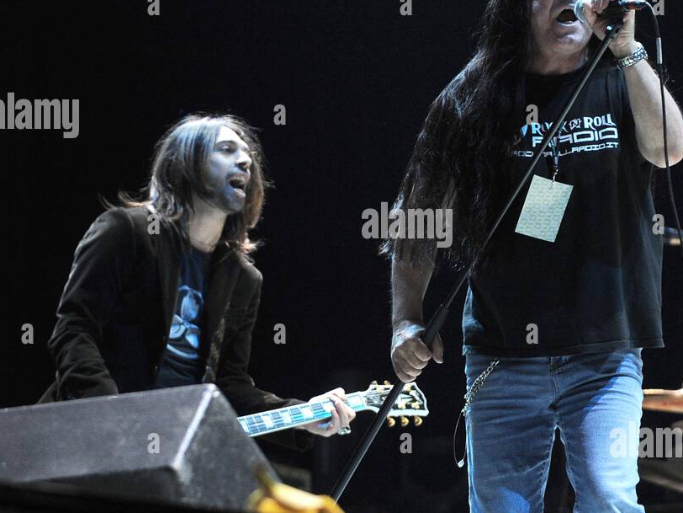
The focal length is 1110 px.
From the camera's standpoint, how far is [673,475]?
13.9 ft

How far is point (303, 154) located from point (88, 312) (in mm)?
1364

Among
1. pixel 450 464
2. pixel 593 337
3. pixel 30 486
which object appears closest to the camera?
pixel 30 486

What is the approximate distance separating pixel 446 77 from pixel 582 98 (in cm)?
199

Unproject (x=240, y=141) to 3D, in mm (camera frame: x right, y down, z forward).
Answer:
(-346, -398, 3870)

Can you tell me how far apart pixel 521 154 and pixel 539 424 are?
0.58 metres

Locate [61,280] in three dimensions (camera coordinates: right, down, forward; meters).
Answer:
(-1.06, 0.09, 4.28)

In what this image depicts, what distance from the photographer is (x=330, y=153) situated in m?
4.31

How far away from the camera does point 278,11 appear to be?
14.2 ft

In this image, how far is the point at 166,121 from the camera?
4.32m

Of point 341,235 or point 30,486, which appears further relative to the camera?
point 341,235

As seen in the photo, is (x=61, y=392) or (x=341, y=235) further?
(x=341, y=235)

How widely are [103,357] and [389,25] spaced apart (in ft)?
5.89

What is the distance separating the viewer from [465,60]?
432 cm

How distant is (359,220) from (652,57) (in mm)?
1270

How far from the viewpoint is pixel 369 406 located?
3.74 m

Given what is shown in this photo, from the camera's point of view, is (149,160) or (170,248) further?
(149,160)

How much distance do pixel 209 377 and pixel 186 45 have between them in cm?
156

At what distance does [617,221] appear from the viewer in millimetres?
2252

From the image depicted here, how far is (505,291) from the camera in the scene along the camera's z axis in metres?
2.27

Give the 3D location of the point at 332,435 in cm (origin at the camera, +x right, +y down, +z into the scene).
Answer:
(-3, 63, 395)

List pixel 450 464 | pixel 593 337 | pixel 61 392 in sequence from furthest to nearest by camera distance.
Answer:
pixel 450 464, pixel 61 392, pixel 593 337

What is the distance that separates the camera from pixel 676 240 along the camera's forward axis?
394 cm
